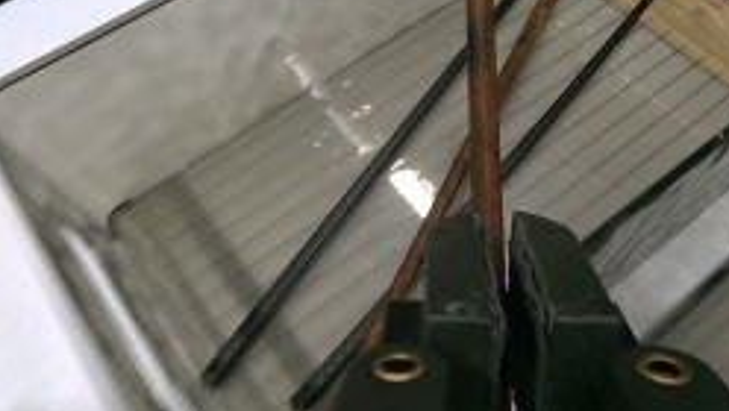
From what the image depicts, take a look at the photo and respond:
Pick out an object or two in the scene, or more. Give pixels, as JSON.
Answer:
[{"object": "thin brown wooden chopstick", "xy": [480, 54]}, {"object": "smoky clear plastic bin", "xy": [42, 136]}]

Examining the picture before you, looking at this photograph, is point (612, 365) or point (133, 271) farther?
point (133, 271)

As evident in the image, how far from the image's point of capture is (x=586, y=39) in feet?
0.917

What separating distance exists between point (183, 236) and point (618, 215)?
0.565 ft

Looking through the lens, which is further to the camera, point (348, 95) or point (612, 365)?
point (348, 95)

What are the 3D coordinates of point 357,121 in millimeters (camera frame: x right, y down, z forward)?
(-2, -36, 275)

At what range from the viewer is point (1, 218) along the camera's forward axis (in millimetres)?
282

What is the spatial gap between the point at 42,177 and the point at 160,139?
51 mm

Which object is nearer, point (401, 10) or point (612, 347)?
point (612, 347)

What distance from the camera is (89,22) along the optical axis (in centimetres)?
33.4

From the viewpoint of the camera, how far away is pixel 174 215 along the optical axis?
26.8 cm

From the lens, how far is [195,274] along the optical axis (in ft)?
0.830

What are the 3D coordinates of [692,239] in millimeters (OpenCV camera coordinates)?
(122, 13, 226)

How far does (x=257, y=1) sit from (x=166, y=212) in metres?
0.092

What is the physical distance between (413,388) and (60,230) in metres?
0.164

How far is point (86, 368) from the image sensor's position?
242mm

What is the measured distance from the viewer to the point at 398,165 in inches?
10.29

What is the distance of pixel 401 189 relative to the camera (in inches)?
10.08
